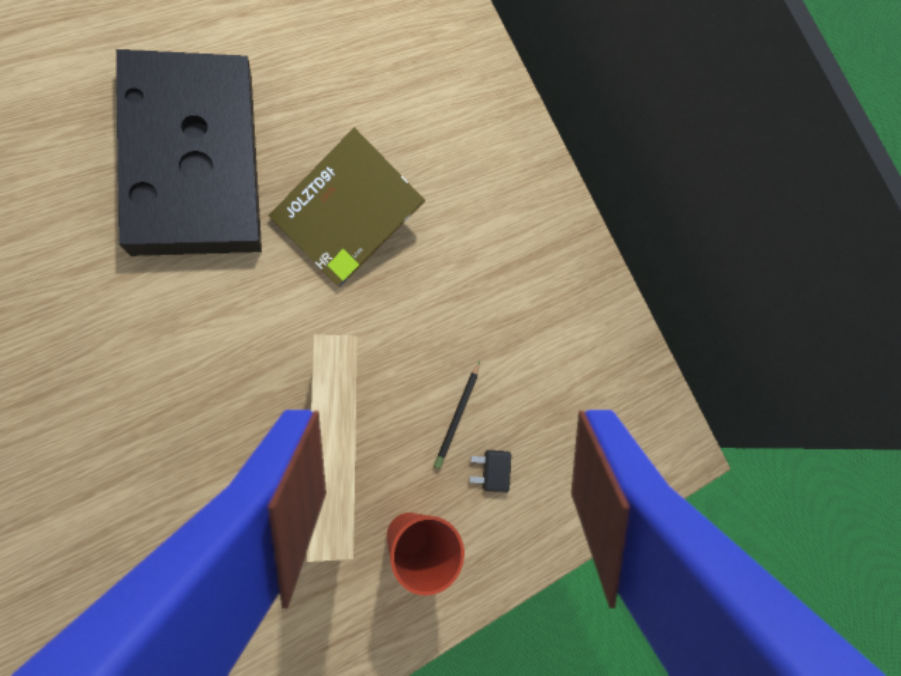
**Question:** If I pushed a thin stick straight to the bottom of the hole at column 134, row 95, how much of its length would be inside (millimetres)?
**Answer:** about 6 mm

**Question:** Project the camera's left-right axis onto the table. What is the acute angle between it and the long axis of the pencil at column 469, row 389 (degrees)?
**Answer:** about 67 degrees

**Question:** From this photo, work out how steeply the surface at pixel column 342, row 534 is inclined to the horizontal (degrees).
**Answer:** about 0 degrees

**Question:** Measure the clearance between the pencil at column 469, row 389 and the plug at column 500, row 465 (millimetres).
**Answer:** about 26 mm

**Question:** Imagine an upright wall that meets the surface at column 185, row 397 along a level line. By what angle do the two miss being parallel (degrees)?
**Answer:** about 90 degrees

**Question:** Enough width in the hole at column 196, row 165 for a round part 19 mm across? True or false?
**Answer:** true

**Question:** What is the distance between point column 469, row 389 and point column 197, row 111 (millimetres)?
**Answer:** about 417 mm

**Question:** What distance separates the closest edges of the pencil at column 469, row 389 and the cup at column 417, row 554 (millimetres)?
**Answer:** about 51 mm

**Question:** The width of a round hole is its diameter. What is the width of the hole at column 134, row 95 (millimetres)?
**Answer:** about 18 mm

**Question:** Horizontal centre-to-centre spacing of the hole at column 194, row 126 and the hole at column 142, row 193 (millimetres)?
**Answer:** about 91 mm

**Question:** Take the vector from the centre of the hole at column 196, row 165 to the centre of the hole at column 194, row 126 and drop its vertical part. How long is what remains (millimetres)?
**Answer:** about 44 mm

